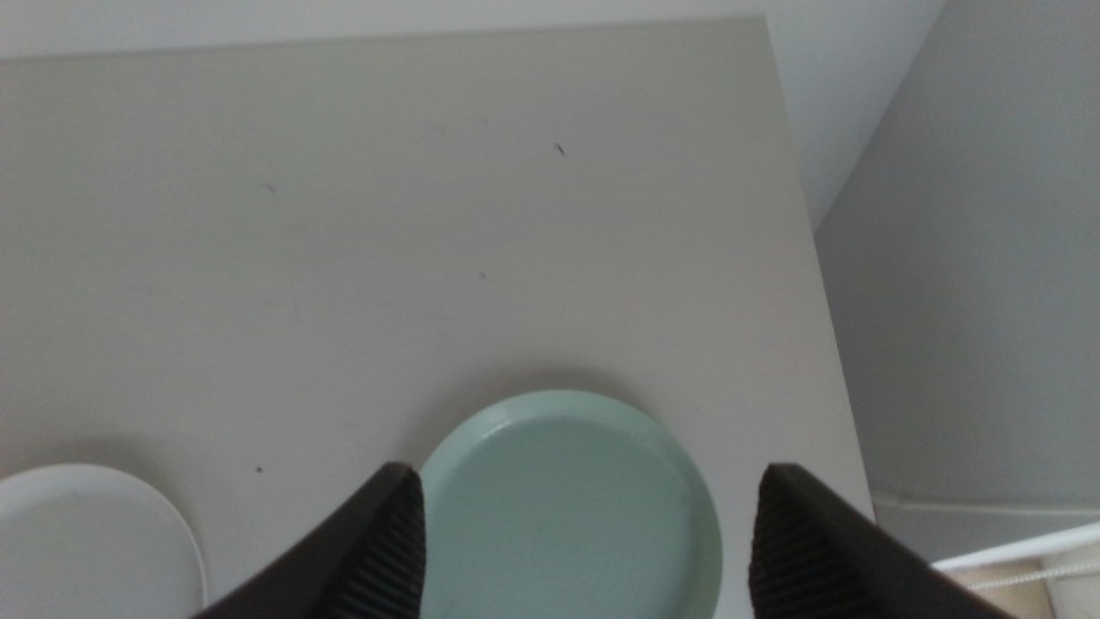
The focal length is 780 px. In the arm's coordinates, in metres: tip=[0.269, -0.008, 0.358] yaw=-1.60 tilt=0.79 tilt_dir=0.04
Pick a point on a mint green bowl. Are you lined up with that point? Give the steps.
Mint green bowl: at (574, 535)
Where the gripper would land if it went straight down: below the image
Error right in the image ≈ -0.019 m
Error up in the image ≈ 0.052 m
Image right, in the arm's axes = (cos(yaw), sin(yaw)) = (cos(-1.60), sin(-1.60)) = (-0.029, -1.000)
Image up, in the arm's axes = (-sin(yaw), cos(yaw)) = (1.000, -0.029)
Move = error right · image right + error up · image up = -0.019 · (-0.029, -1.000) + 0.052 · (1.000, -0.029) = (0.053, 0.017) m
Target = tip + move = (0.269, -0.008) + (0.053, 0.017) = (0.322, 0.009) m
Length of the move = √(0.053² + 0.017²) = 0.056 m
Lined up (within 0.02 m)? 0.056 ≥ 0.02, so no
